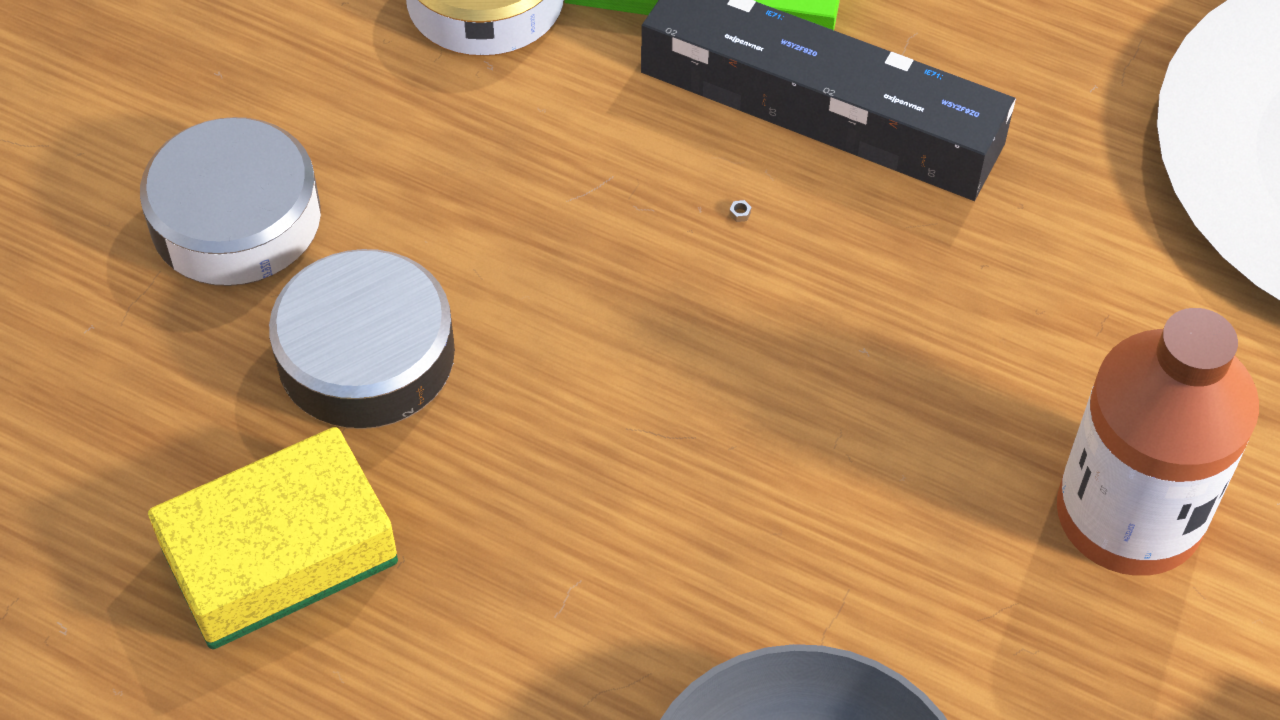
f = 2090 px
Which sits in front relative to the camera, the bottle at (1158, 445) or the can at (230, 201)?
=> bottle
If I'm looking through this camera, how far away is the nut at (740, 206)? Give it in millimetres. Just the number.
=> 1056
What's the depth of the box at (830, 88) in this frame? Give it in millimetres. Just the number.
=> 1053
